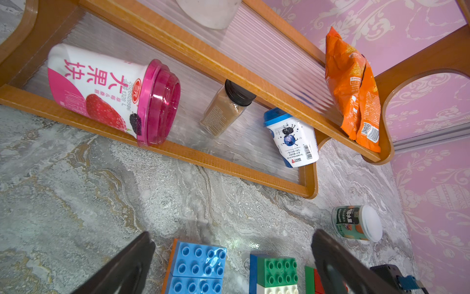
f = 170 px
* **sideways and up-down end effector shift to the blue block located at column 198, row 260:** left by 4.2 centimeters and down by 11.9 centimeters
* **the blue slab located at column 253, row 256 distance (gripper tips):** 20.9 centimeters
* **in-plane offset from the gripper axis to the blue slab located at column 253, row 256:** right by 3.3 centimeters and down by 18.2 centimeters
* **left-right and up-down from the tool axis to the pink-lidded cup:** left by 10.9 centimeters and up by 5.5 centimeters
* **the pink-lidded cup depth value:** 16.8 centimeters
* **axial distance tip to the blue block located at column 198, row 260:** 5.6 centimeters
